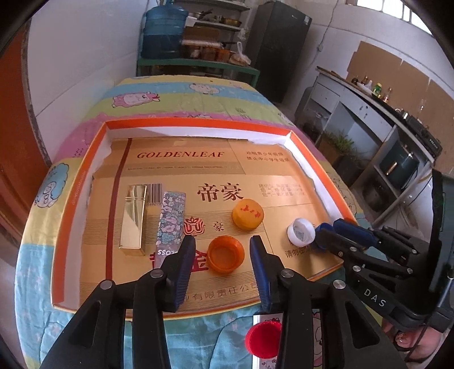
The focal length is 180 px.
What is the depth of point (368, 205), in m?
0.949
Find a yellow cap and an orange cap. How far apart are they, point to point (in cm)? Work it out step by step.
Yellow cap: at (248, 213), depth: about 16.1 cm
Orange cap: at (225, 253), depth: about 14.0 cm
Gap in the image plane: about 3.8 cm
Depth gap = 16.1 - 14.0 = 2.1 cm
Total distance = sqrt(gap in the image plane^2 + depth gap^2) = sqrt(3.8^2 + 2.1^2) = 4.3 cm
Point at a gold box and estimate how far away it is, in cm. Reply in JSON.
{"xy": [133, 218], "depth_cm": 12.6}
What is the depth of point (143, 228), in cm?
13.0
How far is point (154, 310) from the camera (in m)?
0.052
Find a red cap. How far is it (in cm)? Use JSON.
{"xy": [262, 339], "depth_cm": 8.7}
